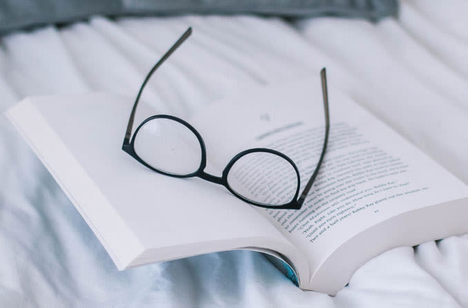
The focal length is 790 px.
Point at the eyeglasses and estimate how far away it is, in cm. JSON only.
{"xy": [242, 168], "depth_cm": 61.3}
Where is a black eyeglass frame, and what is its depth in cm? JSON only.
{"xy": [228, 168], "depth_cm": 54.9}
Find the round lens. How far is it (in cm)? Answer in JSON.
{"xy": [264, 179], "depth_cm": 59.8}
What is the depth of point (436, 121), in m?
0.730
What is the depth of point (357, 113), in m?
0.689
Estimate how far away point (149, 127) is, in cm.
56.6
